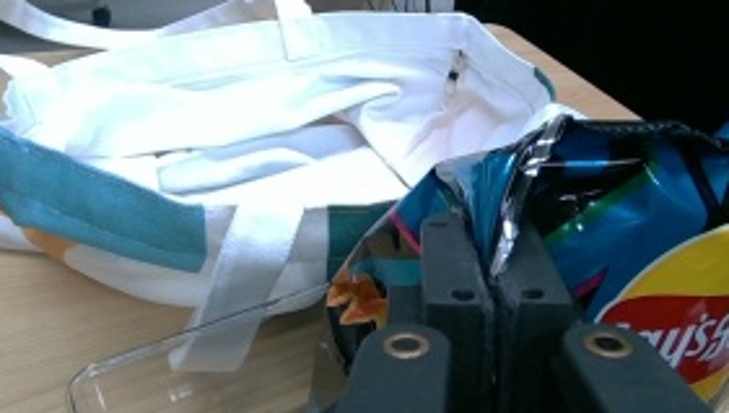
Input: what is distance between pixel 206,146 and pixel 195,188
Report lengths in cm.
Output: 2.9 centimeters.
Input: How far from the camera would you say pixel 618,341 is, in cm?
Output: 6.9 centimeters.
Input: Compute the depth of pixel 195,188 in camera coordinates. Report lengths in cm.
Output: 37.3 centimeters.
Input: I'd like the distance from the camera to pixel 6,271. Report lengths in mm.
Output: 315 millimeters.
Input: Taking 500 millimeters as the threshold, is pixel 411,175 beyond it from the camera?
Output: Nope.
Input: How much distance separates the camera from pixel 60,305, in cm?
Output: 30.3 centimeters.
